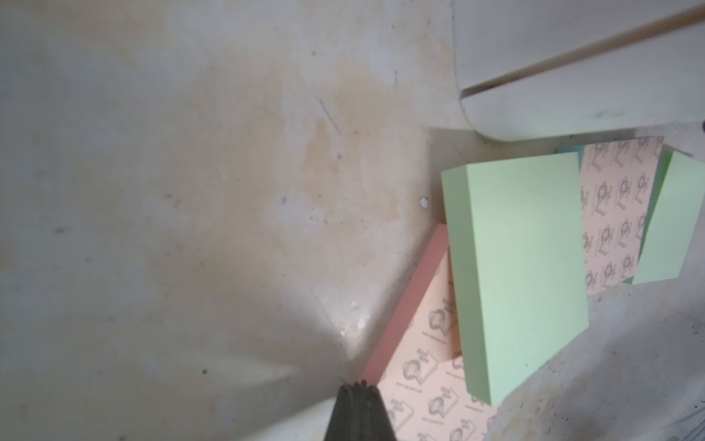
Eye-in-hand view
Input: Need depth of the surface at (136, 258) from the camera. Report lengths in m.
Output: Approximately 0.064 meters.
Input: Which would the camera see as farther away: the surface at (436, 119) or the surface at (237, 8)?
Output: The surface at (436, 119).
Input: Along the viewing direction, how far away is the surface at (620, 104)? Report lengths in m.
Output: Approximately 0.070 meters.
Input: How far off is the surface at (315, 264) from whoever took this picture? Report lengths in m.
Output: Approximately 0.085 meters.
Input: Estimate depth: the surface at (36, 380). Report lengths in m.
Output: Approximately 0.058 meters.
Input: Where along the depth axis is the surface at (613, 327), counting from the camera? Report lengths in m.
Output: Approximately 0.197 meters.
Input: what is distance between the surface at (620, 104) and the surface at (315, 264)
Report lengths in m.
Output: Approximately 0.089 meters.
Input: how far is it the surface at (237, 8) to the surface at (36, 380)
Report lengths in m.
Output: Approximately 0.092 meters.
